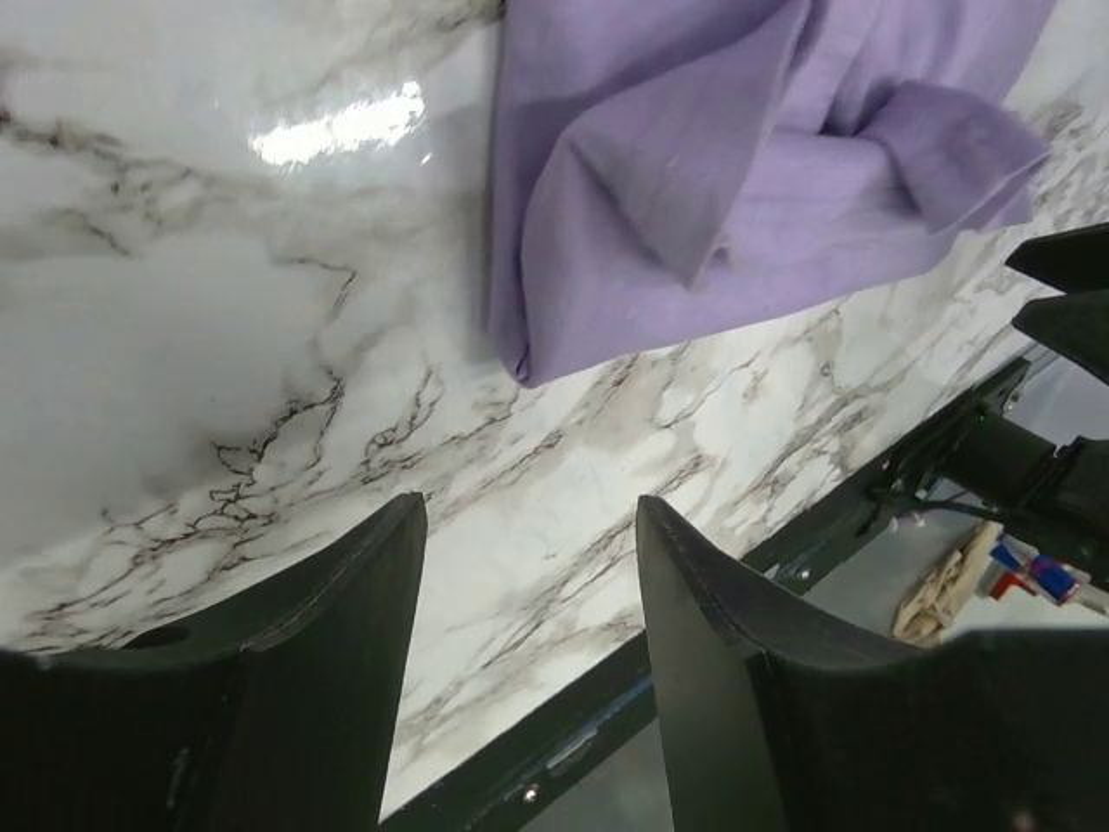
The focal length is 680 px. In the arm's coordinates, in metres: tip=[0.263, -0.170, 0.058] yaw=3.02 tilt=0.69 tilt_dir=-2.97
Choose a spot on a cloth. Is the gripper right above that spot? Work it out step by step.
Cloth: pixel (714, 165)
Spot straight below the gripper: (424, 408)
Gap right in the picture ≈ 0.039 m
Gap up in the picture ≈ 0.068 m
Picture right, in the arm's axes = (cos(yaw), sin(yaw)) = (cos(3.02), sin(3.02)) = (-0.993, 0.121)
Picture up, in the arm's axes = (-sin(yaw), cos(yaw)) = (-0.121, -0.993)
Move = gap right · picture right + gap up · picture up = 0.039 · (-0.993, 0.121) + 0.068 · (-0.121, -0.993) = (-0.047, -0.063) m
Target = tip + move = (0.263, -0.170) + (-0.047, -0.063) = (0.216, -0.233) m
Distance to move = √((-0.047)² + (-0.063)²) = 0.079 m
Lined up (within 0.02 m)? 0.079 ≥ 0.02, so no
